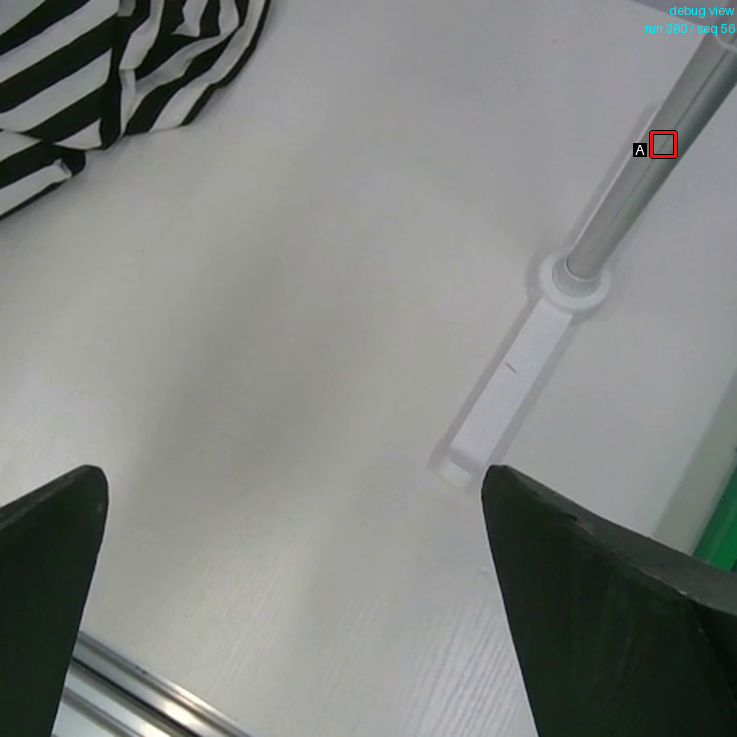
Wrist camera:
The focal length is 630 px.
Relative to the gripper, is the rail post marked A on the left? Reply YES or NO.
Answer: NO
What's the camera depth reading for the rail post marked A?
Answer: 325 mm
